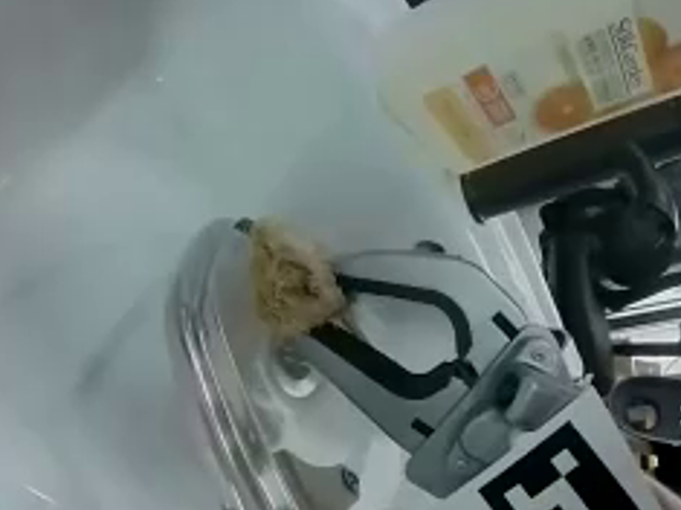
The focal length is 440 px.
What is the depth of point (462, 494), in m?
0.178
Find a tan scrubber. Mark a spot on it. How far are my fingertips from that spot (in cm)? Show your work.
Where the fingertips would meet: pixel (330, 503), depth ≈ 11.0 cm
Tan scrubber: pixel (299, 294), depth ≈ 20.6 cm
Forward = object depth − fingertip depth = 20.6 − 11.0 = 9.6 cm
Right of the fingertips ≈ -0.8 cm
Down from the fingertips ≈ -5.7 cm
Total distance = √(forward² + right² + down²) = √(9.6² + (-0.8)² + (-5.7)²) = 11.2 cm
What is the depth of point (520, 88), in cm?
19.8
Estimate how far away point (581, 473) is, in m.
0.154
